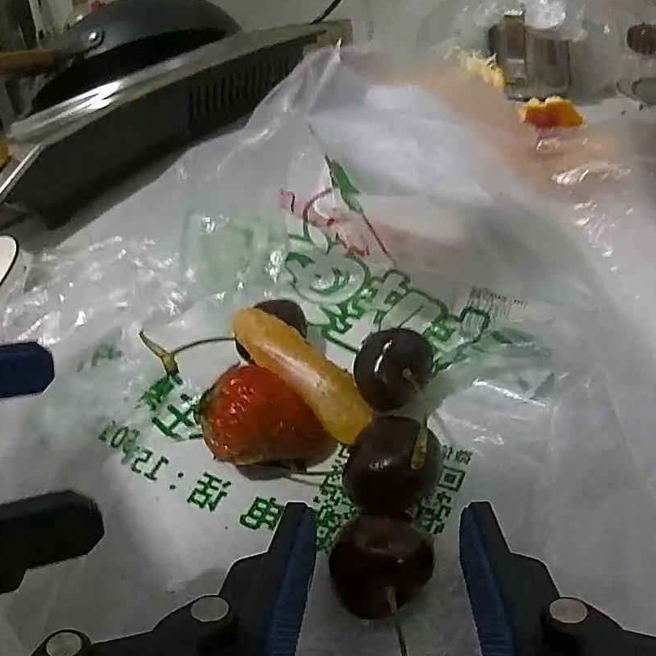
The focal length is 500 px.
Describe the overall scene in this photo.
Several pieces of fruit, including dark cherries and a strawberry, sit on a white plastic bag with green printing. The dark jaws of a gripper reach in from the bottom of the view. Behind the bag there is a dark pan and some other kitchen clutter.
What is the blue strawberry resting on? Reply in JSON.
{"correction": "The strawberry is red, not blue.", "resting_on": "a white plastic bag with printing"}
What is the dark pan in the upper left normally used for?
Cooking food
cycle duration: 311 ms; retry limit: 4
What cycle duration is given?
The cycle duration is 311 ms.
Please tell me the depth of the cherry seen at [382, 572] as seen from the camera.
0.111 m
